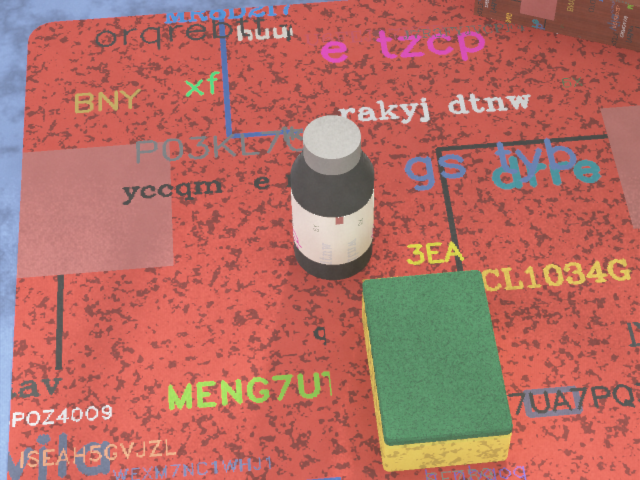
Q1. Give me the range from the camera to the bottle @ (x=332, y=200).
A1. It's 75.0cm away.

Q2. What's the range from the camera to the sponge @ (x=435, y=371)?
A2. Around 72.8cm.

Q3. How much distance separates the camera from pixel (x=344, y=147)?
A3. The depth is 73.7cm.

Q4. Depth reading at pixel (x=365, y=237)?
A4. The depth is 78.7cm.

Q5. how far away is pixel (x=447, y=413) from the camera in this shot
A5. Around 71.3cm.

